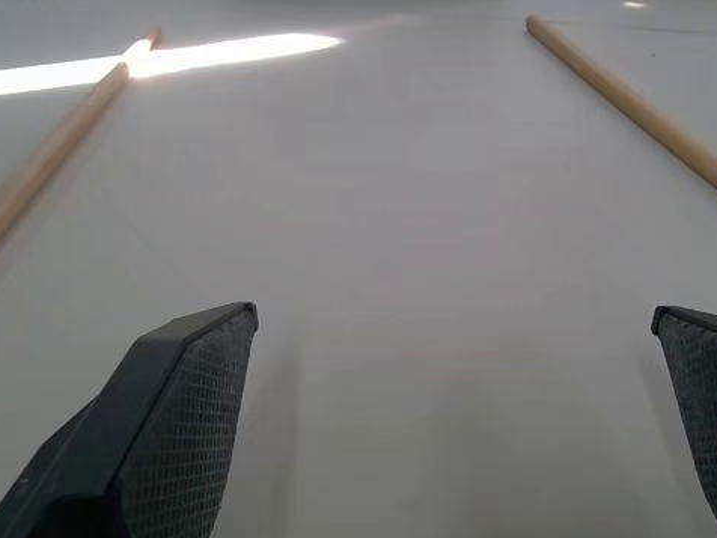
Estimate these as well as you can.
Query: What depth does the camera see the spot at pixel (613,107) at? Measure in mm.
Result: Approx. 211 millimetres
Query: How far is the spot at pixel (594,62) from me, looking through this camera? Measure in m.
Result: Approx. 0.240 metres
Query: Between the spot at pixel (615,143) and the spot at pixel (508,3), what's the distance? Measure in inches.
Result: Approx. 7.3 inches
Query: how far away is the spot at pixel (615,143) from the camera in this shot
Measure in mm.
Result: Approx. 188 millimetres
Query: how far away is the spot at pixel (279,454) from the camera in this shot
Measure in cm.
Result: Approx. 10.3 centimetres
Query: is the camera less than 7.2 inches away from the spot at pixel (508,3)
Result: No
